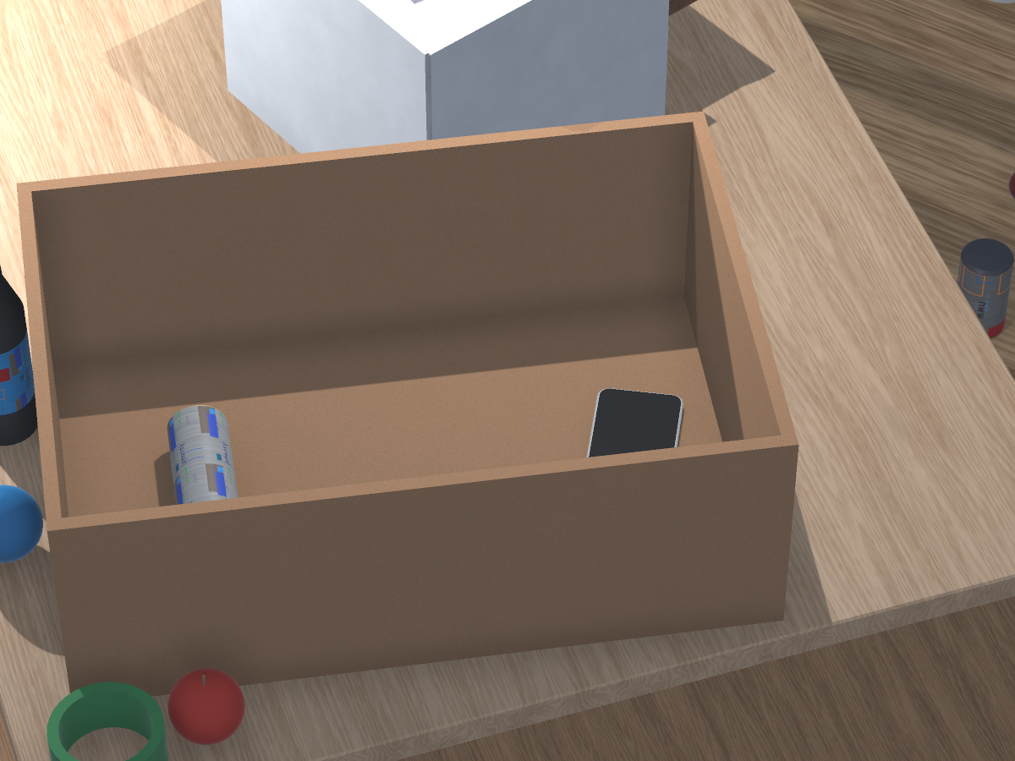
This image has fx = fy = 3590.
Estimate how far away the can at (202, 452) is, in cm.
310.3
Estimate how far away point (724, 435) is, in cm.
315.1
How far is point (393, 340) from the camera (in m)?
3.25
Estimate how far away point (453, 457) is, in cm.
315.3
